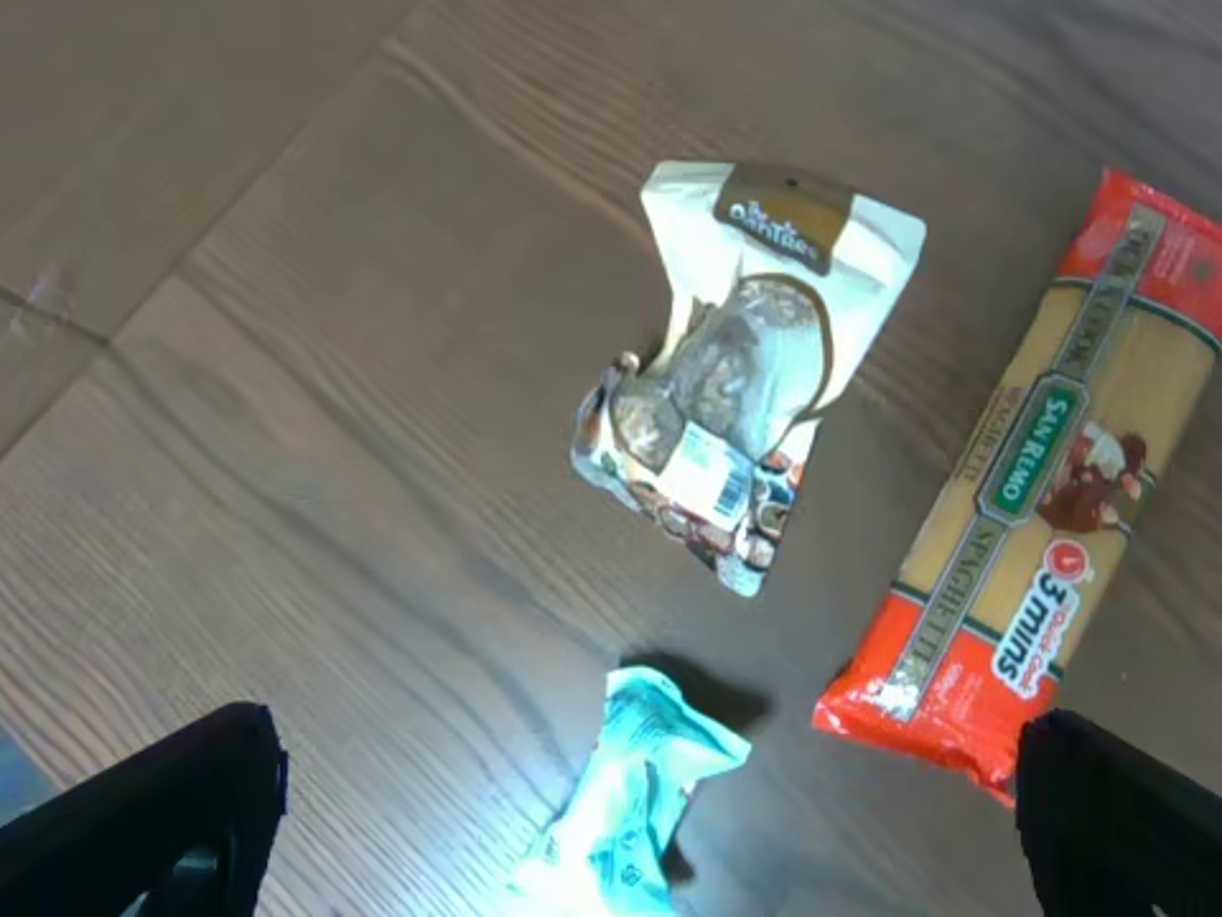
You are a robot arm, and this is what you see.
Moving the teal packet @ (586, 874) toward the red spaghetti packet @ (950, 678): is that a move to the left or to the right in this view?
right
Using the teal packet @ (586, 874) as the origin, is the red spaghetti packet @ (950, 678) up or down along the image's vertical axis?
up
